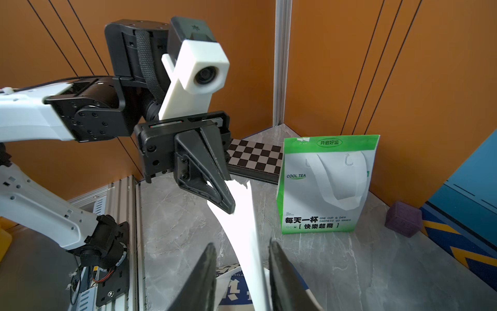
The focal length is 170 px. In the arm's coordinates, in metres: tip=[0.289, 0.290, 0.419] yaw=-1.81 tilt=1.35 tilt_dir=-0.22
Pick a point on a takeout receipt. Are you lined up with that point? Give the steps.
Takeout receipt: pixel (241, 224)
Going straight down, the gripper lands at: (248, 274)
Error right in the picture ~ -0.004 m
Error up in the picture ~ 0.029 m
Picture right, in the arm's axes = (cos(yaw), sin(yaw)) = (cos(-1.81), sin(-1.81)) = (-0.237, -0.972)
Picture up, in the arm's axes = (-sin(yaw), cos(yaw)) = (0.972, -0.237)
Move = error right * picture right + error up * picture up = -0.004 * (-0.237, -0.972) + 0.029 * (0.972, -0.237) = (0.029, -0.003) m
Target = tip + move = (0.289, 0.290) + (0.029, -0.003) = (0.318, 0.287) m
Length of the move = sqrt(0.029**2 + (-0.003)**2) = 0.029 m
Lined up (within 0.02 m)? 0.029 >= 0.02, so no
